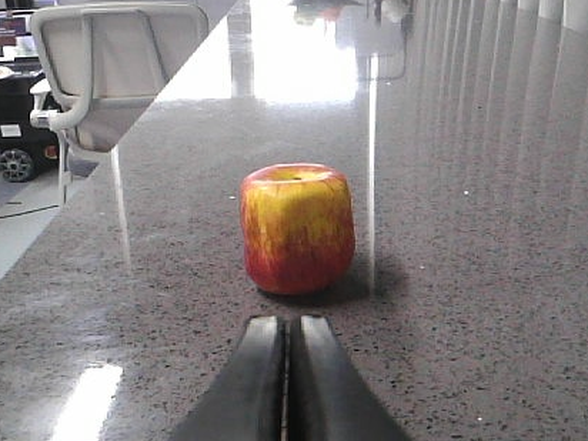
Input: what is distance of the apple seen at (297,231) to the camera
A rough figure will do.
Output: roughly 0.37 m
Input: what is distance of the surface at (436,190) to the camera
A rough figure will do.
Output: roughly 0.54 m
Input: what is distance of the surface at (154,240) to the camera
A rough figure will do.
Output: roughly 0.48 m
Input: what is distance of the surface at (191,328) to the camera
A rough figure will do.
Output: roughly 0.37 m
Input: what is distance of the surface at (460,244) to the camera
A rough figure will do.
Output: roughly 0.45 m
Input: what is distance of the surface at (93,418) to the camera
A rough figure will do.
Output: roughly 0.30 m
